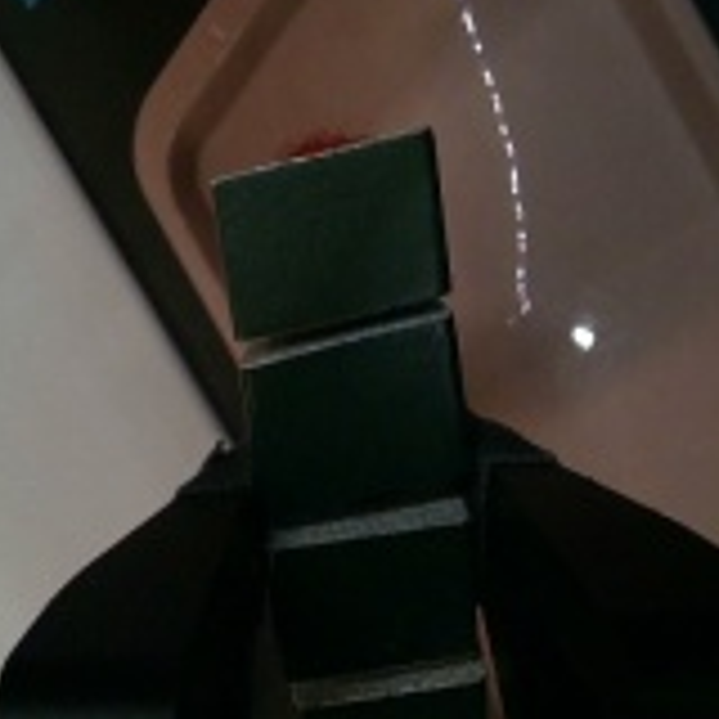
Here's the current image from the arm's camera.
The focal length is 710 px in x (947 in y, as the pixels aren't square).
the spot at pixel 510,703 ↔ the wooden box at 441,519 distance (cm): Not in the image
line length the spot at pixel 572,114 to the spot at pixel 474,114 (cm): 3.1
camera depth of the spot at pixel 635,545 (cm): 9.0
